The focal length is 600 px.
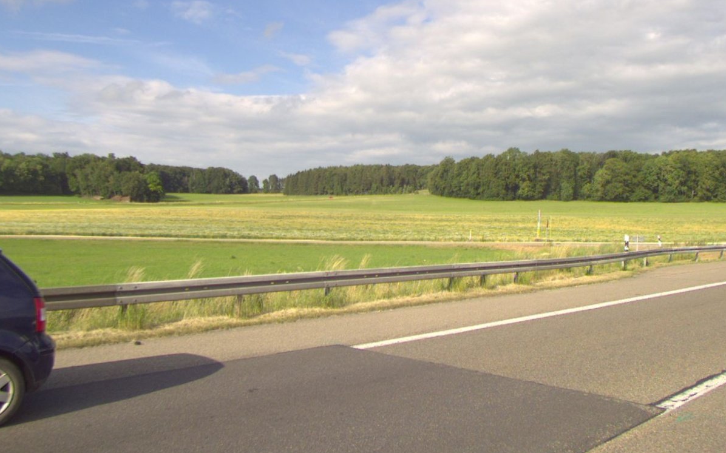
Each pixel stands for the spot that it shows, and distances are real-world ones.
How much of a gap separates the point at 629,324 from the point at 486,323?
7.53ft

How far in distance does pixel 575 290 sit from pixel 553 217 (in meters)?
55.5

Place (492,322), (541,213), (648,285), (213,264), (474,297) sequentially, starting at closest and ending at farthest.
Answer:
(492,322) → (474,297) → (648,285) → (213,264) → (541,213)

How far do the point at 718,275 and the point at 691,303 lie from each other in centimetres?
927

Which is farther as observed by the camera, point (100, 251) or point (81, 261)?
point (100, 251)

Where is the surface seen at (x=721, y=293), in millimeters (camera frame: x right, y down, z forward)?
(8620, 1560, 14733)

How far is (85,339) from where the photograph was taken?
7.98 m

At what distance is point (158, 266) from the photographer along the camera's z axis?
3904 centimetres

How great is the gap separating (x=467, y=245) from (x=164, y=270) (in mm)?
33878

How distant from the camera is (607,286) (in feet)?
54.4

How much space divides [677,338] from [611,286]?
8.37 m

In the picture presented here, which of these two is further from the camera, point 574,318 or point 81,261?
point 81,261

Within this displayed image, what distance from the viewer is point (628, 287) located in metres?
16.3

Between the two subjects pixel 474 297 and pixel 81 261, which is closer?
pixel 474 297

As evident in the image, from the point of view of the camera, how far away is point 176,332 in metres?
8.89

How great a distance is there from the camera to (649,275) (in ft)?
68.5

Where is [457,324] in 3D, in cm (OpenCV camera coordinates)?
(156, 156, 1002)

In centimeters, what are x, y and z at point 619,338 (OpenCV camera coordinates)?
(358, 151, 851)

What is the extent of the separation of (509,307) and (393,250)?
1816 inches

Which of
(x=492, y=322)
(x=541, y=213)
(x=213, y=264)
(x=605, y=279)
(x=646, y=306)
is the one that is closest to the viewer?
(x=492, y=322)

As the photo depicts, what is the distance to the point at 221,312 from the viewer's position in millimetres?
10096

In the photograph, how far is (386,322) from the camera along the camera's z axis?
9953 mm

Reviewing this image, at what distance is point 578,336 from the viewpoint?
345 inches
